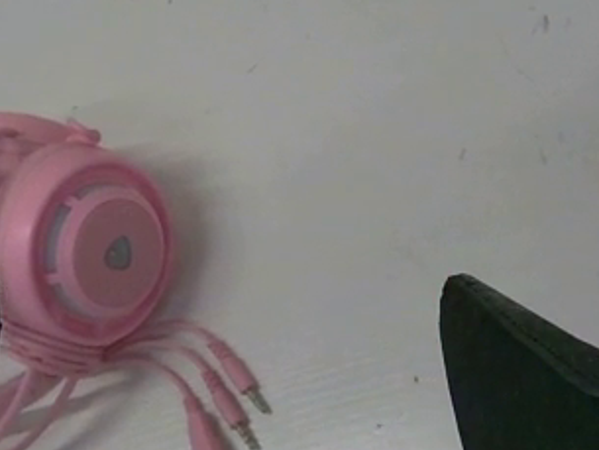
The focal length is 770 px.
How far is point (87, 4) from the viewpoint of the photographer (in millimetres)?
538

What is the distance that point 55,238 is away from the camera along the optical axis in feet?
1.159

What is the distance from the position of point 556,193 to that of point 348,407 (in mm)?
140

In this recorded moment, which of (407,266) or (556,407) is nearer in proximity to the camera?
(556,407)

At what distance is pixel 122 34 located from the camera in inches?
20.21

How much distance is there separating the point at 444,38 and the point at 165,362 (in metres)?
0.231

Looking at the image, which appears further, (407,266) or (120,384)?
(120,384)

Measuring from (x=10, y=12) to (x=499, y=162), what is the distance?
388 mm

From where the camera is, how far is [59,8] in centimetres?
54.7

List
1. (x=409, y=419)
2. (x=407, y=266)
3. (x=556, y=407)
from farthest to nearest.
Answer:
(x=407, y=266) > (x=409, y=419) > (x=556, y=407)

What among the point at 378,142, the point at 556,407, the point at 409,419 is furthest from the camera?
the point at 378,142

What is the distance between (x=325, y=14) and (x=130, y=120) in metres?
0.138

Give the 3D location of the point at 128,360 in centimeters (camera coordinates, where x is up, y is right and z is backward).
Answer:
(-7.4, -9.3, -41.7)

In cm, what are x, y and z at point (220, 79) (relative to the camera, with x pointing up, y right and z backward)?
(8.9, -4.9, -46.8)

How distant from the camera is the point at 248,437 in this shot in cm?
37.8

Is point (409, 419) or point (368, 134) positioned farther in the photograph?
point (368, 134)

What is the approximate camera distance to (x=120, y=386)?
415 millimetres

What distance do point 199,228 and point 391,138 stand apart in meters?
0.118

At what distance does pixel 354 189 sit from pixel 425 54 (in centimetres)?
8.6

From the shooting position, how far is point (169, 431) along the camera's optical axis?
0.395m

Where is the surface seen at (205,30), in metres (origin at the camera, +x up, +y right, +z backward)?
(0.125, -0.061, -0.488)

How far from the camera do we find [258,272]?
41.1cm

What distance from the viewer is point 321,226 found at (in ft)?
1.335
